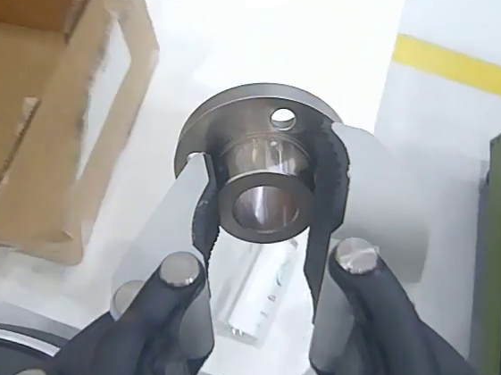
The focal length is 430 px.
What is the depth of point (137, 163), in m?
0.432
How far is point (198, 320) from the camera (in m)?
0.089
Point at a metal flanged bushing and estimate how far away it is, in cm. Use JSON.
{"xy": [258, 135], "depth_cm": 12.6}
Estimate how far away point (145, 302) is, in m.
0.082
